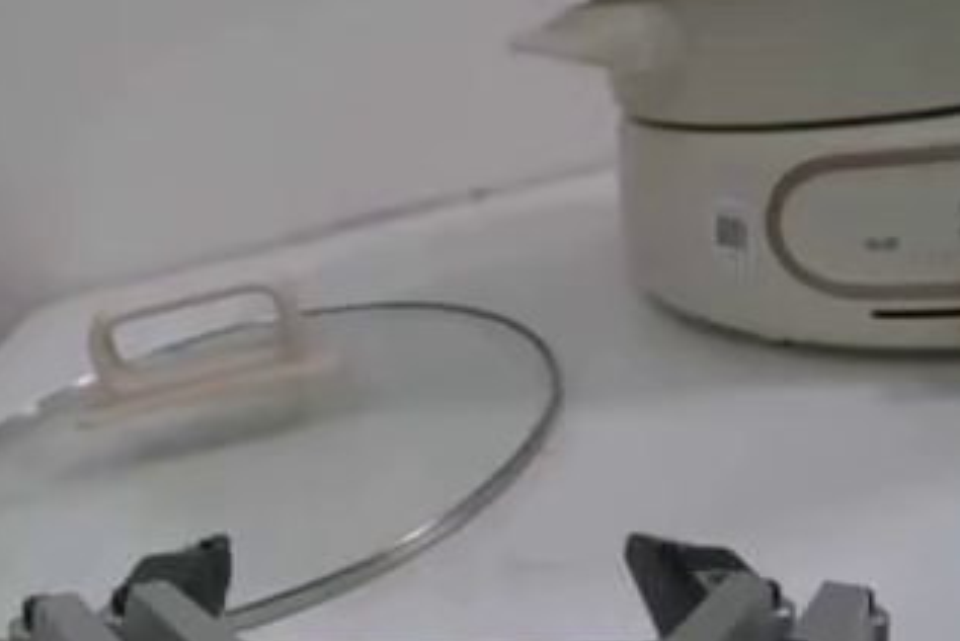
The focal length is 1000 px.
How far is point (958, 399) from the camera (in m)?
0.326
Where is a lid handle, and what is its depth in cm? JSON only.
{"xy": [138, 384], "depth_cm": 42.9}
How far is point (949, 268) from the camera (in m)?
0.324
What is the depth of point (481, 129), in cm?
74.2
